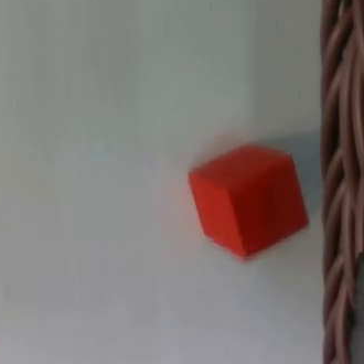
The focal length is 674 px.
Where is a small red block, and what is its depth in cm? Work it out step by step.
Pixel: (249, 200)
Opposite edges: (232, 149), (265, 248)
Apparent span = √((265 - 232)² + (248 - 149)²) = 104 px
True span ≈ 3.9 cm
Distance from the camera = focal length · true span / apparent span = 674 · 3.9 / 104 = 25.3 cm
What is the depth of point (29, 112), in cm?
22.6
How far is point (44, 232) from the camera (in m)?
0.233
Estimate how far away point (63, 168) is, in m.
0.234
